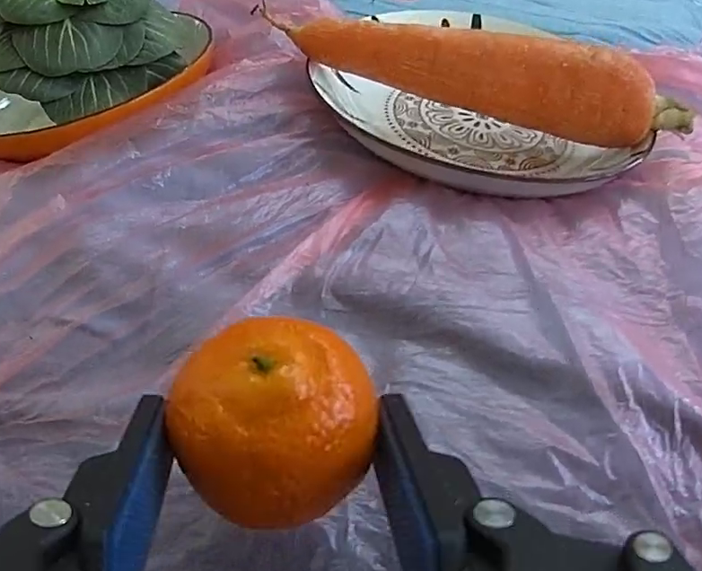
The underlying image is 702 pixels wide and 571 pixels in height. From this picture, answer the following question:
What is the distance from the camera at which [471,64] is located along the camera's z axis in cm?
24.1

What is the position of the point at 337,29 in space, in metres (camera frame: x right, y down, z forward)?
(-0.004, -0.129, 0.259)

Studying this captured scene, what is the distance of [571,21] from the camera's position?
370 millimetres

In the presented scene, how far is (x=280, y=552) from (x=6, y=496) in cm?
8.7

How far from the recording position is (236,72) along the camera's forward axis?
272mm

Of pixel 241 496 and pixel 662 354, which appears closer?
pixel 241 496

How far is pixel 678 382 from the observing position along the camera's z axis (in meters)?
0.155

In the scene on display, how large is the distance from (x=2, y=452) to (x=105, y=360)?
0.156 ft

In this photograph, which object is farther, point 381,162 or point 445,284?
point 381,162

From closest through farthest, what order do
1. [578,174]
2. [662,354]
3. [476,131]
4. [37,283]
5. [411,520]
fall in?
[411,520], [662,354], [37,283], [578,174], [476,131]

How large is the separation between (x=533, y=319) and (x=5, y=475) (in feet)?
0.576

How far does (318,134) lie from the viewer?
25.2 centimetres

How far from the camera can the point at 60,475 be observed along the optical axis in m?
0.144

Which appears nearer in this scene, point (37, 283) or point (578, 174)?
point (37, 283)

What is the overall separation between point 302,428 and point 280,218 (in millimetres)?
128

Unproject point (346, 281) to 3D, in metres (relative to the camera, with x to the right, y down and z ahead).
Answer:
(-0.001, -0.001, 0.188)

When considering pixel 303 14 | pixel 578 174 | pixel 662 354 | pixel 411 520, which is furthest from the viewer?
pixel 303 14

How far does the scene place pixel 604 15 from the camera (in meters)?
0.389

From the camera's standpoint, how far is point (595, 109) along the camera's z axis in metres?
0.229

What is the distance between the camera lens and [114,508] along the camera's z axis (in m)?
0.076

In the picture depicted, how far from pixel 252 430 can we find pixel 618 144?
0.725ft

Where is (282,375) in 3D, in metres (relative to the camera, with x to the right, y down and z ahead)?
(-0.012, 0.016, 0.099)

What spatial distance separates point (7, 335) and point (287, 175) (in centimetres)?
13.2
